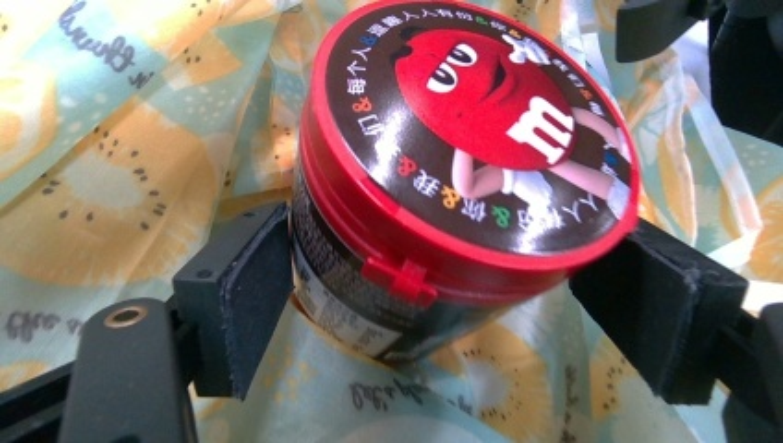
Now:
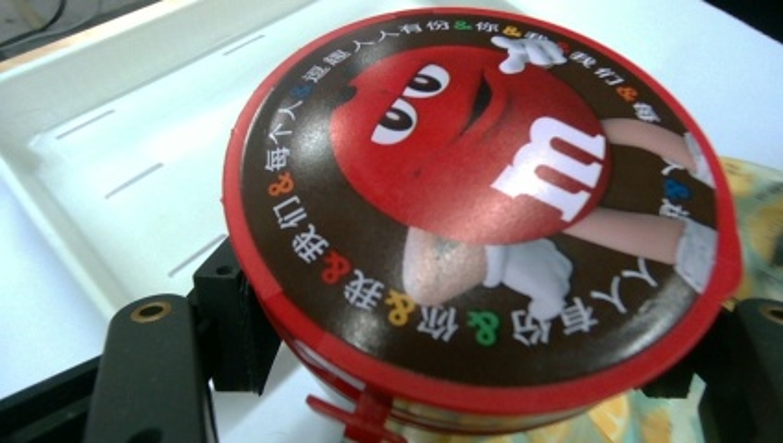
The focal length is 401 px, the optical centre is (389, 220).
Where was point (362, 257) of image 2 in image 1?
moved
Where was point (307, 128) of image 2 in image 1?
moved
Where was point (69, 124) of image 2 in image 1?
out of view
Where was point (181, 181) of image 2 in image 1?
out of view
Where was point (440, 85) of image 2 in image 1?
moved
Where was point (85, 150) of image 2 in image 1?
out of view
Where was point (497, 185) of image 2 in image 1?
moved
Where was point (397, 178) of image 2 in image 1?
moved
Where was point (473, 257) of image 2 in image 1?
moved
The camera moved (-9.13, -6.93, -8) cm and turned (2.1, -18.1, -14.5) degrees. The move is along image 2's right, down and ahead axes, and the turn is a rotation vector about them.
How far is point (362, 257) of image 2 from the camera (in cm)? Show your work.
Match in image 1: it moved, so can't triangulate
Depth by eye ≈ 6.5 cm
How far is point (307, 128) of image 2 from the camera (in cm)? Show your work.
Match in image 1: it moved, so can't triangulate
Depth by eye ≈ 7.8 cm
